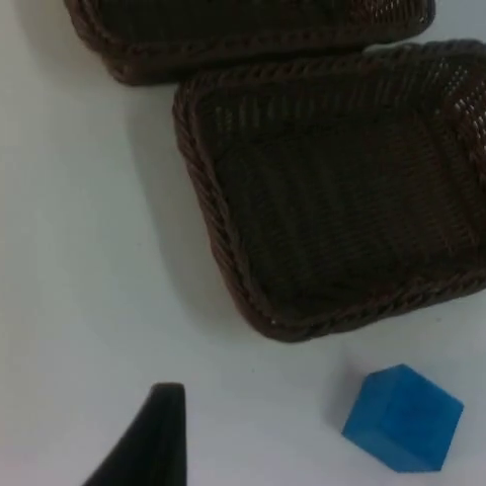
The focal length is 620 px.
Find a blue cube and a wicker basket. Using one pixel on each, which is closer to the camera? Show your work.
Blue cube: pixel (403, 420), depth: about 39.2 cm
Wicker basket: pixel (357, 179), depth: about 49.3 cm
Comparison: 39.2 < 49.3
Closer to the camera: blue cube
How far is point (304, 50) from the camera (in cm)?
45.5
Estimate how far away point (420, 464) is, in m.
0.394
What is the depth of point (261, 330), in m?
0.381
